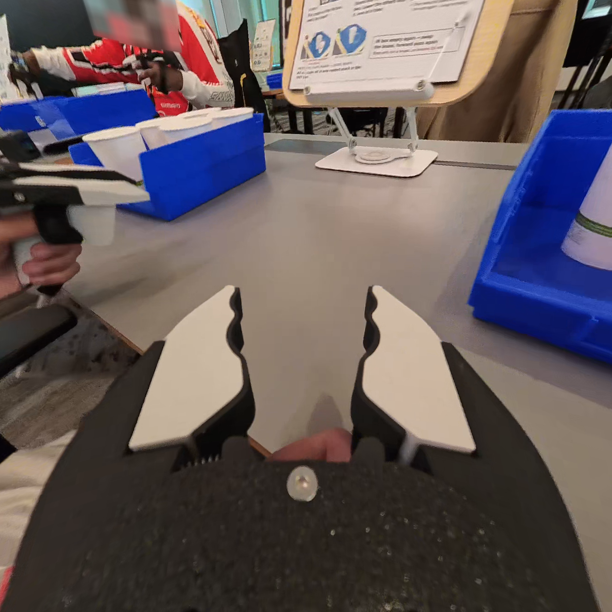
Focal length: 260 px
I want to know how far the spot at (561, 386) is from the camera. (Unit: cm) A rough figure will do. Around 17cm
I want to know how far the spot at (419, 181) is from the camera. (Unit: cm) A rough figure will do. Around 45cm
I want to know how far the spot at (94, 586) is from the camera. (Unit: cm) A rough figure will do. Around 4cm
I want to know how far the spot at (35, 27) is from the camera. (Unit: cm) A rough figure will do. Around 251cm
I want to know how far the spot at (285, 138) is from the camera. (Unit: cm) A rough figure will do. Around 79cm
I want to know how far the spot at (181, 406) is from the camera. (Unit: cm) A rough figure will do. Around 7cm
